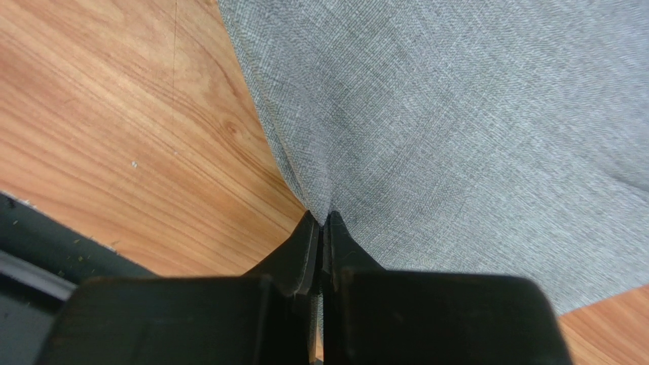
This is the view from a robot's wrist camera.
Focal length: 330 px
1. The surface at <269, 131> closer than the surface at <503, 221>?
yes
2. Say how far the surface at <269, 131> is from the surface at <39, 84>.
3.3 inches
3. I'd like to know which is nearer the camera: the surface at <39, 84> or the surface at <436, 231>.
the surface at <39, 84>
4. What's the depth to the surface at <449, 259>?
6.7 inches
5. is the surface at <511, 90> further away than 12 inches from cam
no
